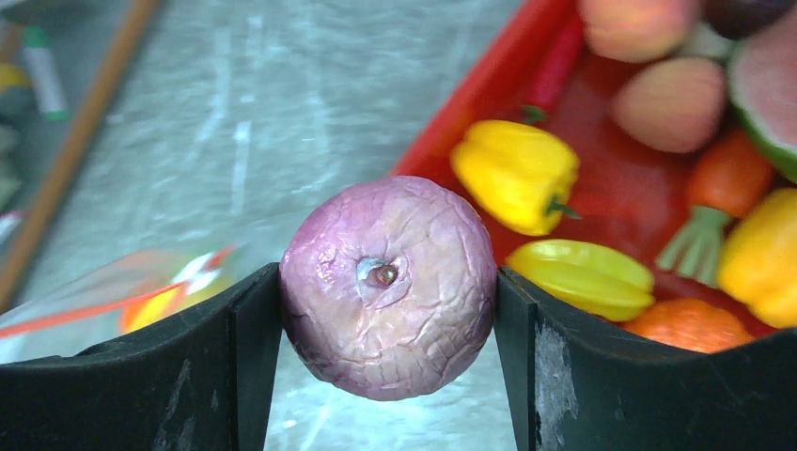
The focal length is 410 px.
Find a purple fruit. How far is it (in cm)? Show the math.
Position in the image: (388, 272)
Edges: (381, 180), (397, 398)
Size in pixels = √((397 − 381)² + (398 − 180)²) = 219 px
Actual size ≈ 6.8 cm
Distance = focal length × actual size ÷ size in pixels = 410 × 6.8 ÷ 219 = 12.7 cm
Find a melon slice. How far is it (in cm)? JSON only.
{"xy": [762, 66], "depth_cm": 24.6}
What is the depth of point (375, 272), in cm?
12.2
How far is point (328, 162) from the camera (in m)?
0.40
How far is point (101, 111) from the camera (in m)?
0.46
